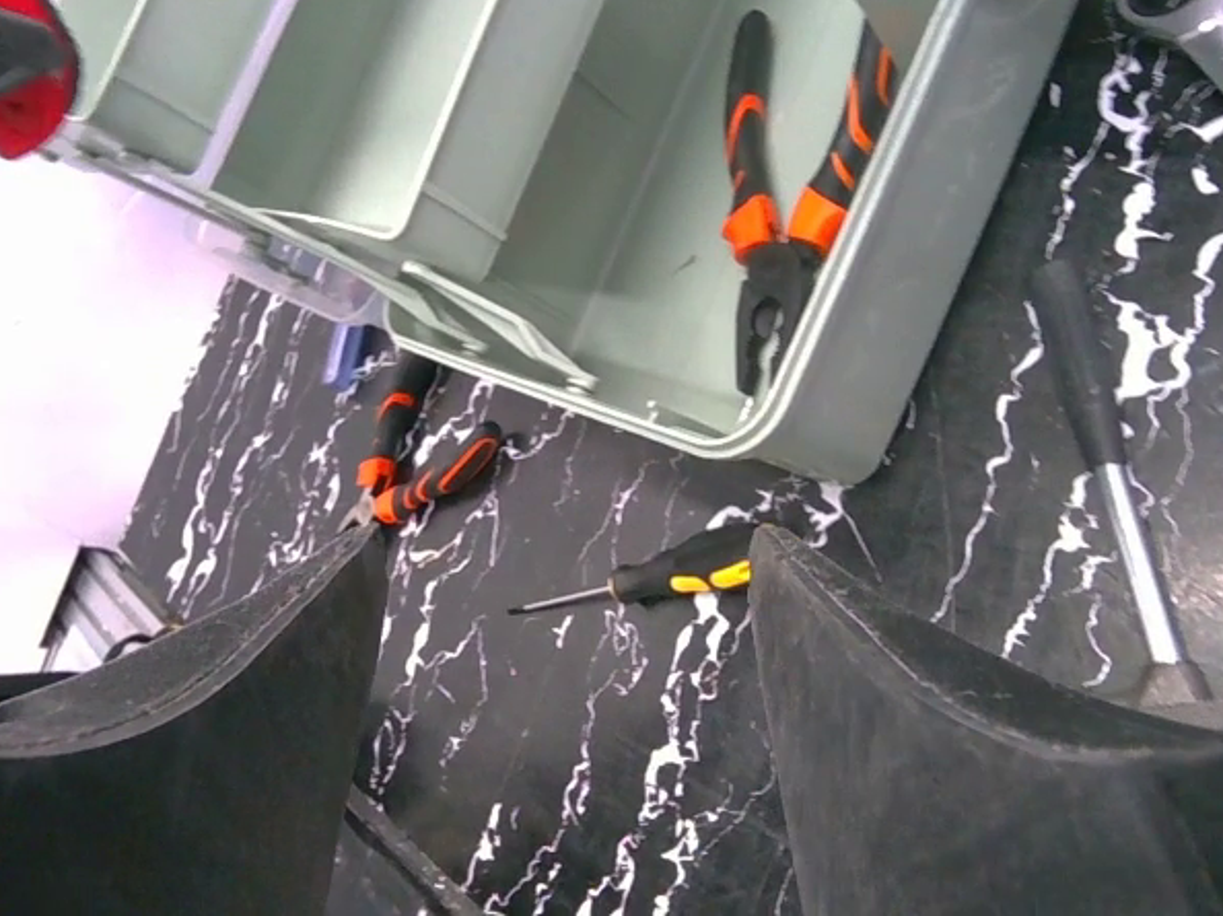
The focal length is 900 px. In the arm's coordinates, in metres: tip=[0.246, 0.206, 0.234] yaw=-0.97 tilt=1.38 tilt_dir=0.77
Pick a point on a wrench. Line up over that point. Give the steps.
Wrench: at (1176, 5)
Where the gripper would land: (981, 698)
Error right in the picture: about 0.122 m
Error up in the picture: about 0.231 m
Picture right, in the arm's axes = (cos(yaw), sin(yaw)) = (cos(-0.97), sin(-0.97)) = (0.565, -0.825)
Picture up, in the arm's axes = (-sin(yaw), cos(yaw)) = (0.825, 0.565)
Move = error right * picture right + error up * picture up = 0.122 * (0.565, -0.825) + 0.231 * (0.825, 0.565) = (0.260, 0.030) m
Goal = tip + move = (0.246, 0.206) + (0.260, 0.030) = (0.506, 0.236) m
Length of the move = sqrt(0.260^2 + 0.030^2) = 0.262 m
Lined up to begin with (within 0.02 m)? 0.262 >= 0.02, so no
